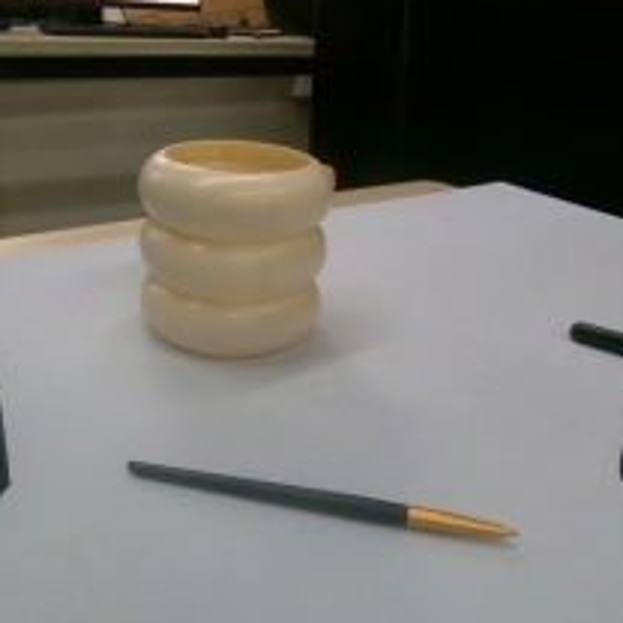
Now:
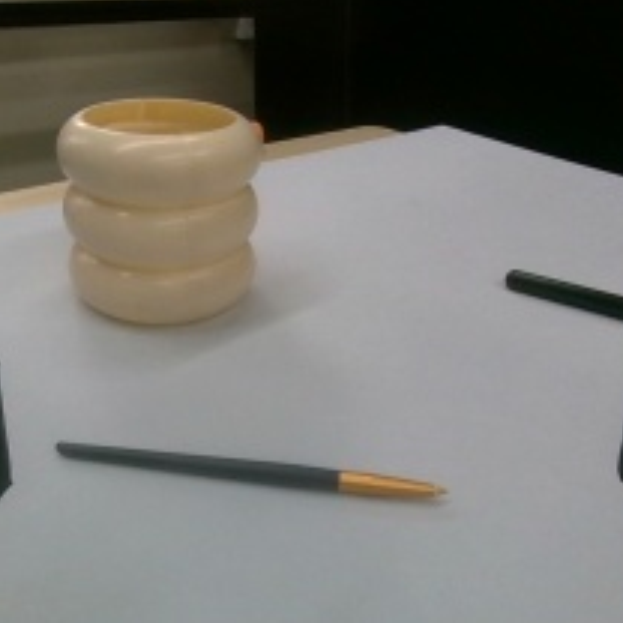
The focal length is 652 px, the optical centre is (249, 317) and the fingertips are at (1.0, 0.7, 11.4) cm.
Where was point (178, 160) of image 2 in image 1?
[255, 196]
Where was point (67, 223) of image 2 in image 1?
[142, 253]
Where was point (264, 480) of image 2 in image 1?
[333, 511]
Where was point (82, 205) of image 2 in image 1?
[158, 237]
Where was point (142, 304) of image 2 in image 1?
[210, 334]
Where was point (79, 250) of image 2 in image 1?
[151, 280]
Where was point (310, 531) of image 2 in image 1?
[378, 564]
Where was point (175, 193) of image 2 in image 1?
[249, 227]
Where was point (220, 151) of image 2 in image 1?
[295, 190]
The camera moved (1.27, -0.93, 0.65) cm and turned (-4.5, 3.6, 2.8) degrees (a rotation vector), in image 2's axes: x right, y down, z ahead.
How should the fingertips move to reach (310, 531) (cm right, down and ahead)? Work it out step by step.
Same point in image 1: (378, 564)
Lens distortion: small
Corrected for the turn = (378, 564) rotated by (4.5, -3.6, -2.8) degrees = (343, 499)
Disparity in x = 343 - 310 = 33 px
Pixels from centre = 343 - 249 = 94 px
Depth = (focal length × move right - pixels from centre × move ahead) / disparity = (652 × 1.27 - 94 × 0.65) / 33 = (828.04 - 61.1) / 33 = 766.94 / 33 = 23.2 cm
Right of the camera = (x - centre x) × depth / focal length = (310 - 249) × 23.2 / 652 = 2.2 cm
Down from the camera = (y - centre y) × depth / focal length = (531 - 317) × 23.2 / 652 = 7.6 cm
From the fingertips = (right, down, depth) - fingertips = (2.2, 7.6, 23.2) - (1.0, 0.7, 11.4) = (1.2, 6.9, 11.8) cm
Is that point where the fingertips would close? no
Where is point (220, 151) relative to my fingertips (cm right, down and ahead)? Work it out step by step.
Same point in image 1: (295, 190)
Lens distortion: small
Corrected for the turn = (295, 190) rotated by (4.5, -3.6, -2.8) degrees = (247, 135)
Disparity in x = 247 - 220 = 27 px
Pixels from centre = 247 - 249 = -2 px
Depth = (focal length × move right - pixels from centre × move ahead) / disparity = (652 × 1.27 - (-2) × 0.65) / 27 = (828.04 - (-1.3)) / 27 = 829.34 / 27 = 30.7 cm
Right of the camera = (x - centre x) × depth / focal length = (220 - 249) × 30.7 / 652 = -1.4 cm
Down from the camera = (y - centre y) × depth / focal length = (151 - 317) × 30.7 / 652 = -7.8 cm
From the fingertips = (right, down, depth) - fingertips = (-1.4, -7.8, 30.7) - (1.0, 0.7, 11.4) = (-2.4, -8.5, 19.3) cm
Is that point where the fingertips would close? no
